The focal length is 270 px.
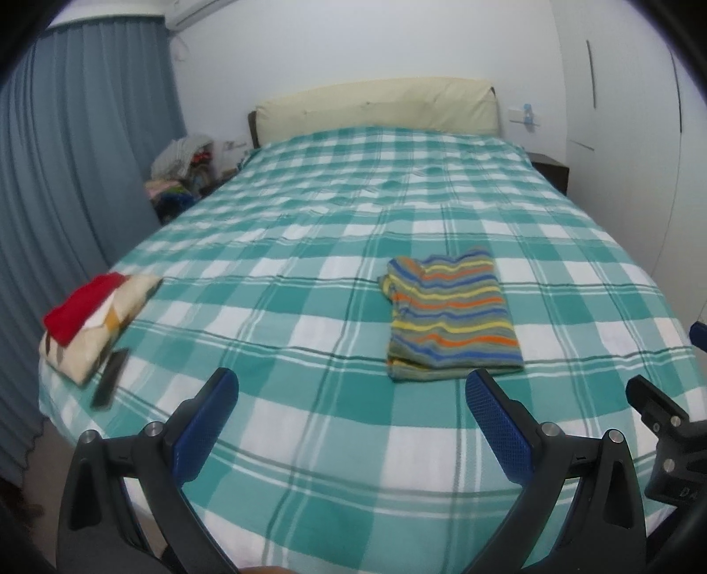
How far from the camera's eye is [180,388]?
0.33 meters

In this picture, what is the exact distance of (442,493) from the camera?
19.2 cm

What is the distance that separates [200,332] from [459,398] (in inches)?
16.69

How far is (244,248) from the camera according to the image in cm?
67.5

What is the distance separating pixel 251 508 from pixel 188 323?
369 mm

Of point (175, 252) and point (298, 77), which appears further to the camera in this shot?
point (298, 77)

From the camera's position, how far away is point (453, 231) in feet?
1.88

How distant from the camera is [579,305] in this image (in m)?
0.34

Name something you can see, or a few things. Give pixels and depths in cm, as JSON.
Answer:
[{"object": "striped garment", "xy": [449, 311], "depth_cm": 38.8}, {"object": "green checked bed", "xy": [309, 247], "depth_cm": 61.1}]

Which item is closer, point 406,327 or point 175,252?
point 406,327

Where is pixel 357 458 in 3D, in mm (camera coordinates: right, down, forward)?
(8, 169, 238)

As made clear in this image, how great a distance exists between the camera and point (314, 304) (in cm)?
45.1

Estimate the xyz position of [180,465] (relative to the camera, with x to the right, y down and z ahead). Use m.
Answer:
(-0.048, 0.050, 0.054)

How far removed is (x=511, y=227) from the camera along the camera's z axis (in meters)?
0.56

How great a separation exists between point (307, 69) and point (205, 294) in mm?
1815

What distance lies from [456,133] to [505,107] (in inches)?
21.51

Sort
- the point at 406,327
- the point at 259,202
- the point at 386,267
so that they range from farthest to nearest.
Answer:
the point at 259,202
the point at 386,267
the point at 406,327

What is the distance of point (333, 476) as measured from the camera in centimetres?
22.4
